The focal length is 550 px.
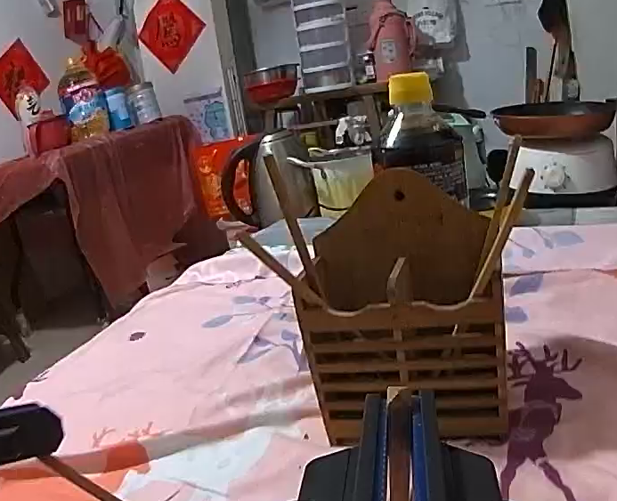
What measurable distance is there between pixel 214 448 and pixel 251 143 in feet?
2.916

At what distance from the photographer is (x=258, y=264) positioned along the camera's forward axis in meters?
0.838

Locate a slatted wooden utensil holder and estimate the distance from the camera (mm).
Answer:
[409,352], 374 mm

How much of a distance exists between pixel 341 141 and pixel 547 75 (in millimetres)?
1020

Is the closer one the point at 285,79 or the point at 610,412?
the point at 610,412

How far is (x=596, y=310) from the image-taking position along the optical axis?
19.97 inches

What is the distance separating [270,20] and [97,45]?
111.0 cm

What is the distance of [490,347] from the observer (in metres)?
0.357

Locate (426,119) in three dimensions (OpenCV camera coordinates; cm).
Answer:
(8.8, -10.2, 40.7)

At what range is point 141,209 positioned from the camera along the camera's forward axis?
211.0 centimetres

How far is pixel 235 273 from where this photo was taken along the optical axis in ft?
2.797

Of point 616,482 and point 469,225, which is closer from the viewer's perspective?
point 616,482

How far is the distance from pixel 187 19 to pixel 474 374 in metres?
2.625

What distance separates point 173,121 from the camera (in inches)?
91.45

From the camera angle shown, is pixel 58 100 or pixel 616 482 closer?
pixel 616 482

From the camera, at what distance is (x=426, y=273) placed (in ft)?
1.333

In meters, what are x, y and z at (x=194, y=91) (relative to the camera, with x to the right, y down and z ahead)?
(-0.595, -0.802, 2.669)

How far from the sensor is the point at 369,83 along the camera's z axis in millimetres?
2421
